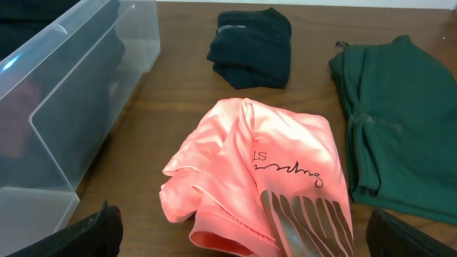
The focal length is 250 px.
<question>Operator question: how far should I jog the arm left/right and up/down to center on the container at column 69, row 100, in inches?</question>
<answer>Left by 5.6 inches / up by 0.6 inches</answer>
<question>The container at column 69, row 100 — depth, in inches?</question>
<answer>7.9 inches</answer>
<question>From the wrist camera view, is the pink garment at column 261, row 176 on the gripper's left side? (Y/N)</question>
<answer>N</answer>
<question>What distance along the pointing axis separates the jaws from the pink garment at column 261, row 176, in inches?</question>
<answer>2.7 inches</answer>
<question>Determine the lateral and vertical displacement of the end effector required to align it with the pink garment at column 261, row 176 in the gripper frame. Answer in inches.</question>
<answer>Right by 0.5 inches / down by 0.9 inches</answer>
